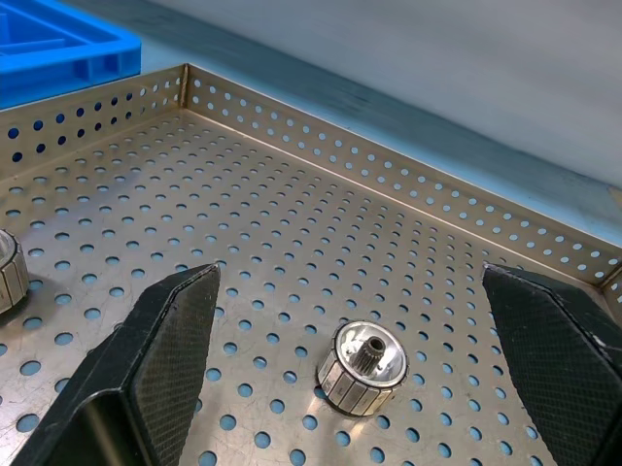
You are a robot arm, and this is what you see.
Query: What's farther from the viewpoint: the point at (x=160, y=452) or the roller at (x=361, y=366)?
Result: the roller at (x=361, y=366)
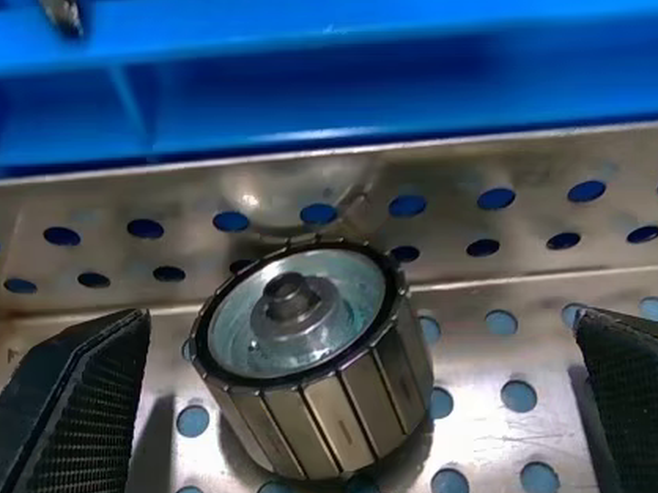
Query: What's farther from the viewpoint: the point at (x=254, y=222) or the point at (x=93, y=35)?
Result: the point at (x=254, y=222)
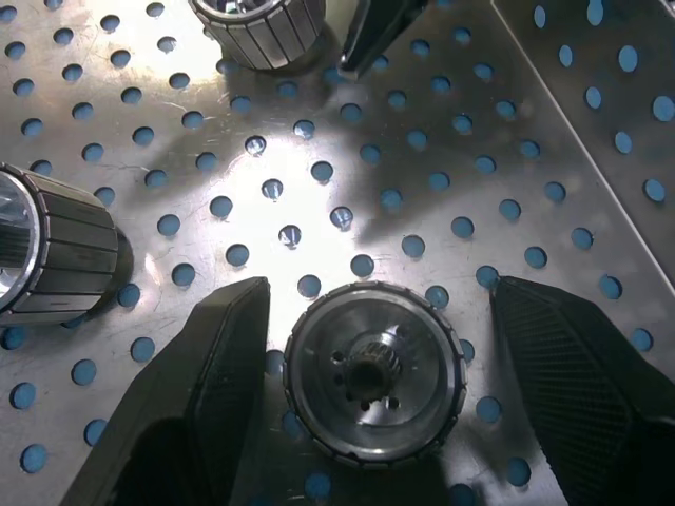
Query: What's farther from the viewpoint: the point at (x=84, y=328) or the upright roller at (x=374, y=371)?
Result: the point at (x=84, y=328)
